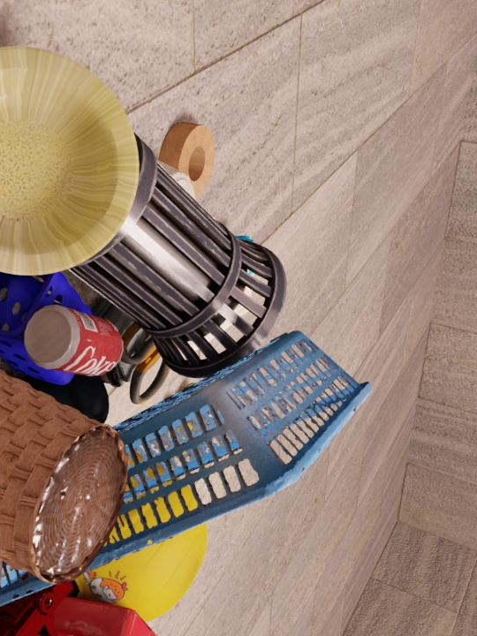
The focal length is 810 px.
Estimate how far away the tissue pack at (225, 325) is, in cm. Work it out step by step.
Endpoints: (237, 236), (221, 352)
Real size ~ 15.8 cm
Apparent size = sqrt((237 - 221)**2 + (352 - 236)**2) = 117 px
Distance from the camera = focal length * real size / apparent size = 810 * 15.8 / 117 = 109.4 cm
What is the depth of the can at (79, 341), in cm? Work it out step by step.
Endpoints: (24, 331), (122, 351)
Real size ~ 8.7 cm
Apparent size = sqrt((122 - 24)**2 + (351 - 331)**2) = 100 px
Distance from the camera = focal length * real size / apparent size = 810 * 8.7 / 100 = 70.5 cm
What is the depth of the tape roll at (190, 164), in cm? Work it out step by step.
Endpoints: (197, 123), (197, 199)
Real size ~ 9.3 cm
Apparent size = 199 - 123 = 76 px
Distance from the camera = focal length * real size / apparent size = 810 * 9.3 / 76 = 99.1 cm
